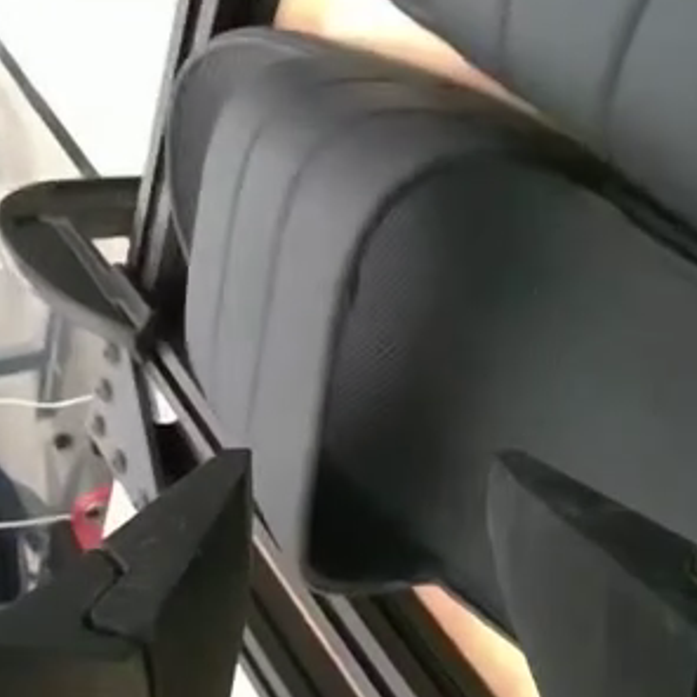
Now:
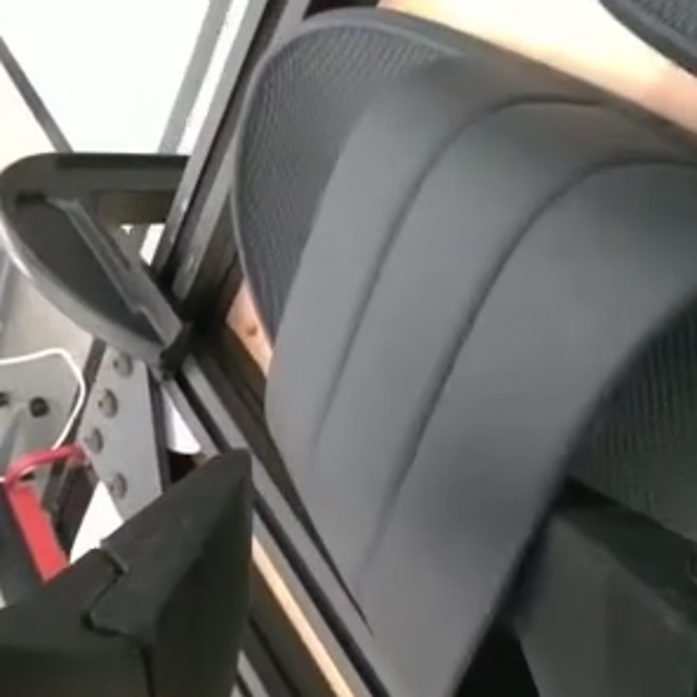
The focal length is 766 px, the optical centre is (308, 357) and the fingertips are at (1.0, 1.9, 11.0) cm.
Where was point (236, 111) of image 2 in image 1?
[167, 125]
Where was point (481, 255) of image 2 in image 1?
[278, 197]
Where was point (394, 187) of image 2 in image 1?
[237, 157]
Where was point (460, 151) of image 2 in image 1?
[277, 124]
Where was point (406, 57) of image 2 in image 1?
[264, 61]
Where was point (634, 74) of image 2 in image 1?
[445, 58]
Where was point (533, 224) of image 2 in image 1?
[306, 167]
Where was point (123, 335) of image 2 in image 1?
[105, 324]
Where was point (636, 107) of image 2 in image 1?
[444, 84]
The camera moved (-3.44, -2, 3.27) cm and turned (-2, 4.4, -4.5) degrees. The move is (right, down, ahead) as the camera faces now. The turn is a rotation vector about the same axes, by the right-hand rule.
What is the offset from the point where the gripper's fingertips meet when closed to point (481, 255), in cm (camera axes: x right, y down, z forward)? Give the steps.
In image 1: (278, 197)
Lens distortion: small
Corrected for the turn = (278, 197) rotated by (2, -4.4, 4.5) degrees = (232, 164)
Parallax in x = 232 - 481 = -249 px
Pixels from centre = 232 - 308 = -76 px
Depth = (focal length * move right - pixels from centre * move ahead) / parallax = (766 * (-3.44) - (-76) * 3.27) / (-249) = (-2635.04 - (-248.52)) / (-249) = -2386.52 / (-249) = 9.6 cm
Right of the camera = (x - centre x) * depth / focal length = (481 - 308) * 9.6 / 766 = 2.2 cm
Down from the camera = (y - centre y) * depth / focal length = (255 - 357) * 9.6 / 766 = -1.3 cm
Offset = (right, down, depth) - fingertips = (2.2, -1.3, 9.6) - (1.0, 1.9, 11.0) = (1.2, -3.2, -1.4) cm
Would the fingertips close on that exact spot? no
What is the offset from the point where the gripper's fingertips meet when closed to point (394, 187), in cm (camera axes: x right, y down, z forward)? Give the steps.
In image 1: (237, 157)
Lens distortion: small
Corrected for the turn = (237, 157) rotated by (2, -4.4, 4.5) degrees = (194, 119)
Parallax in x = 194 - 394 = -200 px
Pixels from centre = 194 - 308 = -114 px
Depth = (focal length * move right - pixels from centre * move ahead) / parallax = (766 * (-3.44) - (-114) * 3.27) / (-200) = (-2635.04 - (-372.78)) / (-200) = -2262.26 / (-200) = 11.3 cm
Right of the camera = (x - centre x) * depth / focal length = (394 - 308) * 11.3 / 766 = 1.3 cm
Down from the camera = (y - centre y) * depth / focal length = (187 - 357) * 11.3 / 766 = -2.5 cm
Offset = (right, down, depth) - fingertips = (1.3, -2.5, 11.3) - (1.0, 1.9, 11.0) = (0.3, -4.4, 0.3) cm
Would the fingertips close on that exact spot? no
